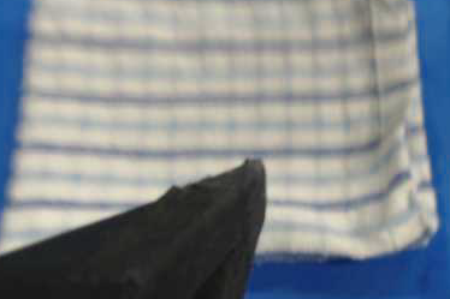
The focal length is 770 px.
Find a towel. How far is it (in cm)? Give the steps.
Pixel: (155, 85)
Opposite edges: (19, 124), (423, 114)
Apparent size = √((423 − 19)² + (124 − 114)²) = 404 px
True size ≈ 18.6 cm
Depth = focal length × true size ÷ apparent size = 770 × 18.6 ÷ 404 = 35.5 cm
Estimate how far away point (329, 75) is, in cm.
36.2
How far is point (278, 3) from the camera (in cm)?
38.0
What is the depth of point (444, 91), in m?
0.36
